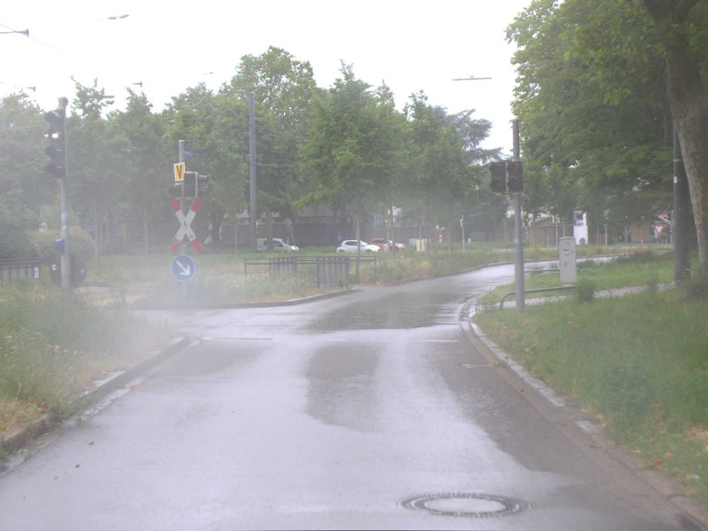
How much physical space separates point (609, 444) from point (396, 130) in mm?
41774

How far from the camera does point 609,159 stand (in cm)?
5510

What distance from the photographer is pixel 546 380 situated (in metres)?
16.6

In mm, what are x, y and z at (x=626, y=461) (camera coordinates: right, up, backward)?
(1962, -1401, -10902)

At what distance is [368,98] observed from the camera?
5331 centimetres

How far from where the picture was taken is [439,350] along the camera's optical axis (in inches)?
852

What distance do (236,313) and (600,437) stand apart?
2309cm

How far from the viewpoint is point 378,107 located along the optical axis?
53168 mm

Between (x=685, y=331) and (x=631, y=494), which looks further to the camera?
(x=685, y=331)

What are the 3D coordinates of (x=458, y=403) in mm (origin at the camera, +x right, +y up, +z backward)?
(1022, -1351, -14893)

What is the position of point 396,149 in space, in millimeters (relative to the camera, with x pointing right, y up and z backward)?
(1487, 4028, -53099)

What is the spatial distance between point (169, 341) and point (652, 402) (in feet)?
32.8

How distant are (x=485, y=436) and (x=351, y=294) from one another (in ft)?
98.5

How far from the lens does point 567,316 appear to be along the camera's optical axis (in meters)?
24.7

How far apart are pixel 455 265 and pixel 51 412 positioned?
49563 mm

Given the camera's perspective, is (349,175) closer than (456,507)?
No

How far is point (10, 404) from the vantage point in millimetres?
12204

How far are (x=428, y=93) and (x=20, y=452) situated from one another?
5718 cm

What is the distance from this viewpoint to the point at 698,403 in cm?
1236

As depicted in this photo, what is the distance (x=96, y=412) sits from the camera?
12538mm

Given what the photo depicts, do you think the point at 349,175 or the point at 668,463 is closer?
the point at 668,463

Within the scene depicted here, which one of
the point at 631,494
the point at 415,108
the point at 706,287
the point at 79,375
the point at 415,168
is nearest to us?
the point at 631,494

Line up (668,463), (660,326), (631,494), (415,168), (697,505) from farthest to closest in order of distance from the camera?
1. (415,168)
2. (660,326)
3. (668,463)
4. (631,494)
5. (697,505)
